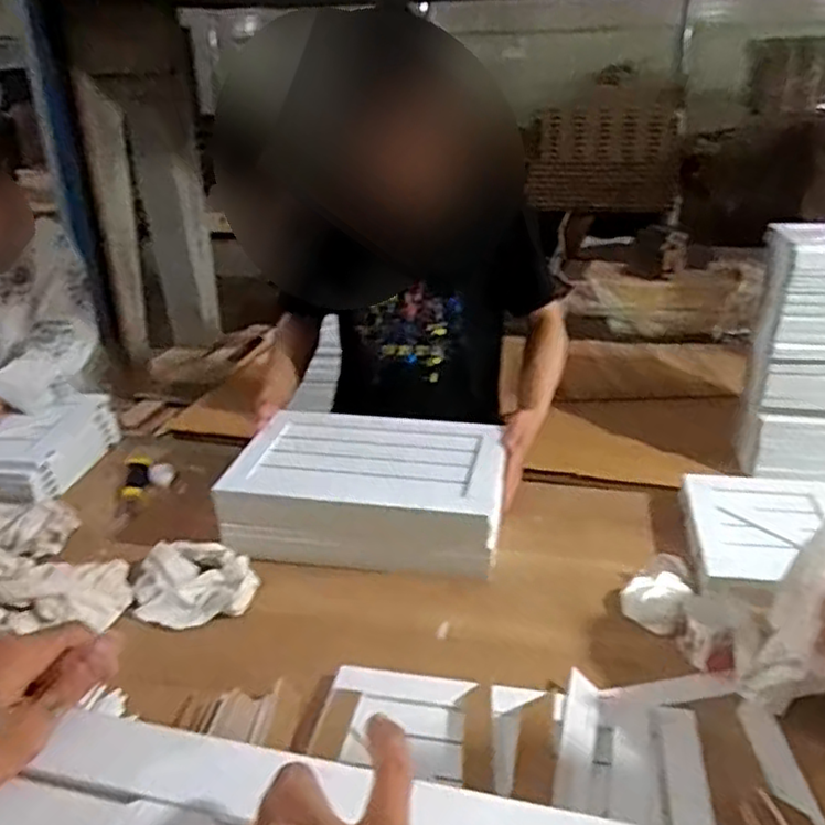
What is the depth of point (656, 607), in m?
1.021
